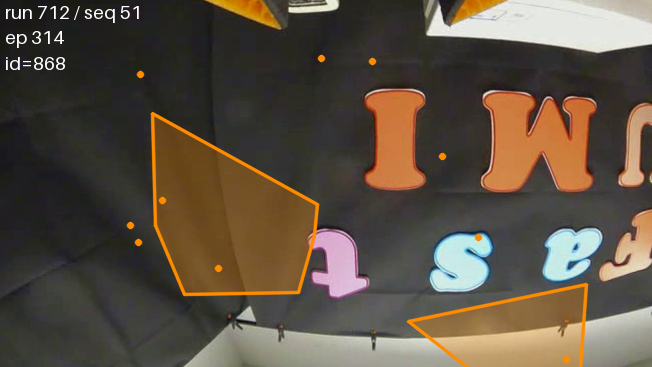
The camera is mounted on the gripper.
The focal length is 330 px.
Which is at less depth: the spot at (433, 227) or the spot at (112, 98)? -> spot at (112, 98)
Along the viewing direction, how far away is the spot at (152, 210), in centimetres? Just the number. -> 79.1
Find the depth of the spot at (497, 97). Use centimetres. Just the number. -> 69.5
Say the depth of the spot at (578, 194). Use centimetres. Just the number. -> 71.2
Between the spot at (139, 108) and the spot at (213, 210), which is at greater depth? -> spot at (213, 210)
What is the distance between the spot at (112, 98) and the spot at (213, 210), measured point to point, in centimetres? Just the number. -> 52.0
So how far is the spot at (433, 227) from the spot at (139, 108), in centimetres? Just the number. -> 86.4
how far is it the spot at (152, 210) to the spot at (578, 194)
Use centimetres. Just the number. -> 120.3
